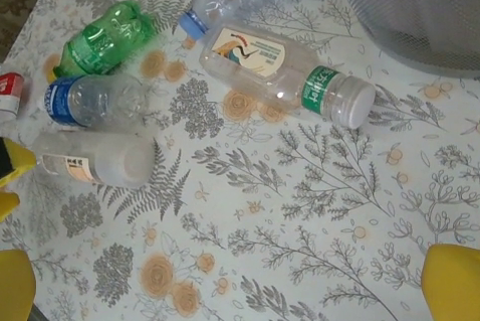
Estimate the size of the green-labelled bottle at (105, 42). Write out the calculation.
Physical span: about 13.5 cm
Opposite edges: (63, 76), (143, 13)
Span in the image = sqrt((143 - 63)^2 + (76 - 13)^2) = 102 px
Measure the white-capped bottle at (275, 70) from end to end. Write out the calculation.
Physical span: about 16.4 cm
Opposite edges: (206, 41), (369, 109)
Span in the image = sqrt((369 - 206)^2 + (109 - 41)^2) = 177 px
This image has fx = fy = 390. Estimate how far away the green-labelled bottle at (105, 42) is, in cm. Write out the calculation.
Distance = focal length * physical span / span in the image = 390 * 13.5 / 102 = 51.6 cm
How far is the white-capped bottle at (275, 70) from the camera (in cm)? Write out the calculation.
Distance = focal length * physical span / span in the image = 390 * 16.4 / 177 = 36.1 cm
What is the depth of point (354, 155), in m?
0.34
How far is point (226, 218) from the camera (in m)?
0.38
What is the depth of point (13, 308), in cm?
8.6
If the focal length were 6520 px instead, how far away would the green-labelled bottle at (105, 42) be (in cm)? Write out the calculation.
Distance = focal length * physical span / span in the image = 6520 * 13.5 / 102 = 862.9 cm
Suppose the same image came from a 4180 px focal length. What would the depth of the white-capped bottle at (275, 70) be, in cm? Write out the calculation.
Distance = focal length * physical span / span in the image = 4180 * 16.4 / 177 = 387.3 cm
